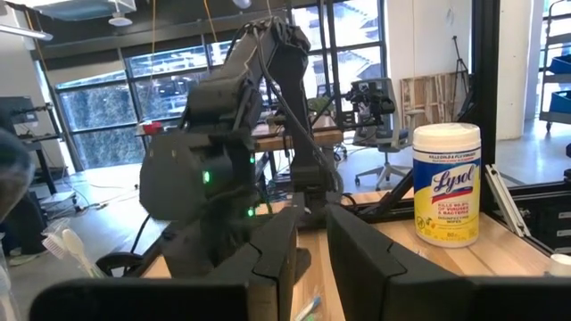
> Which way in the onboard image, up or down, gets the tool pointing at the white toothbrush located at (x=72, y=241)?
Down, in the camera frame.
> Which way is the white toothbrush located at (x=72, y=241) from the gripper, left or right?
For the white toothbrush located at (x=72, y=241), it's left.
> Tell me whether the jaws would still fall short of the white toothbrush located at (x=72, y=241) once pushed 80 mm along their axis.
Yes
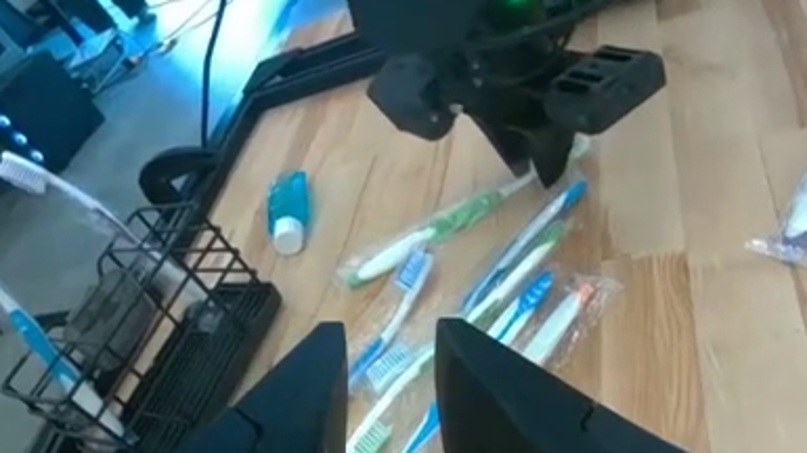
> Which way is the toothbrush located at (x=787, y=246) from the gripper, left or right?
For the toothbrush located at (x=787, y=246), it's right.
